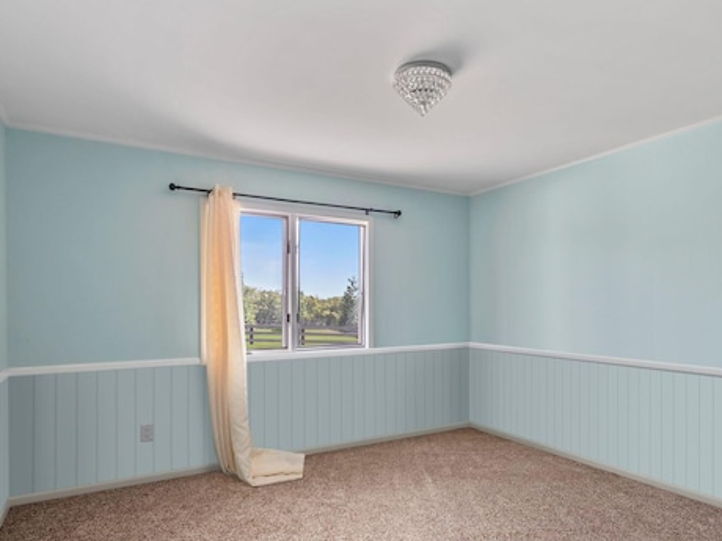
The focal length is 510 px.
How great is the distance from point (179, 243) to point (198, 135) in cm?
81

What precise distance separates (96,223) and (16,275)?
0.57m

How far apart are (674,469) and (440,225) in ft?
9.19

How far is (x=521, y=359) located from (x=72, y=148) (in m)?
3.79

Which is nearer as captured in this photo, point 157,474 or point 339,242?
point 157,474

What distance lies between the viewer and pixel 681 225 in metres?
3.24

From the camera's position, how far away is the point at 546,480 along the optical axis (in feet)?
11.2

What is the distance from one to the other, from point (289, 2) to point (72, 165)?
7.38 feet

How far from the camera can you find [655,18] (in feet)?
6.54

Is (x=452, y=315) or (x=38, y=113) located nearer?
(x=38, y=113)

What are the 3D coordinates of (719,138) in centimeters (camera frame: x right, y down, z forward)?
(216, -79, 302)

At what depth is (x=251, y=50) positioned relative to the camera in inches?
91.8

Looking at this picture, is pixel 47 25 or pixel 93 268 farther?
pixel 93 268

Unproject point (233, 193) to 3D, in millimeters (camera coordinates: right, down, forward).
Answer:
(-957, -574, 3912)

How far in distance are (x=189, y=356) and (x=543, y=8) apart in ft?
10.3

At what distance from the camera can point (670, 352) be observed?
10.7 ft

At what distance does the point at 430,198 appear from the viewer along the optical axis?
4.95m

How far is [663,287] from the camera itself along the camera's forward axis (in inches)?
132

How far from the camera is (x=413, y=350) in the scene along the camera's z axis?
185 inches

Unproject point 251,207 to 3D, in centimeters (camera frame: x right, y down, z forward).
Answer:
(-85, -49, 409)

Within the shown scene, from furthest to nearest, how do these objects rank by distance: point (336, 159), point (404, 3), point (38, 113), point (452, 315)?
point (452, 315) > point (336, 159) > point (38, 113) > point (404, 3)

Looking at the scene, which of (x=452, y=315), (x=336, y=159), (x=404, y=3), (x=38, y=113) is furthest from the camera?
(x=452, y=315)

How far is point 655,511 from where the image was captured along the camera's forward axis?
113 inches
